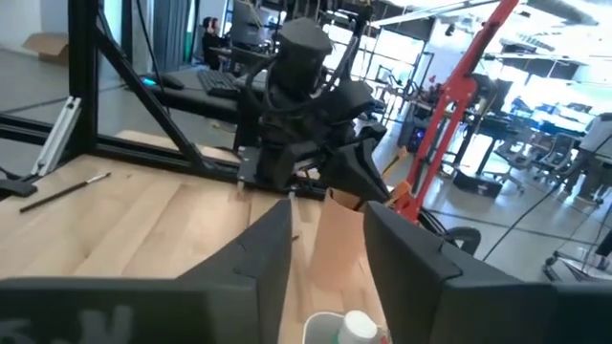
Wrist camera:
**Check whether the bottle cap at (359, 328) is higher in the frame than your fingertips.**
No.

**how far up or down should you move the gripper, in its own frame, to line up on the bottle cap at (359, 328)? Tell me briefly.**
Move the gripper 14.1 centimetres down.

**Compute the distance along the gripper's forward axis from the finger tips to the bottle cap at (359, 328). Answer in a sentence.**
The axial distance from the jaws to the bottle cap at (359, 328) is 8.6 centimetres.

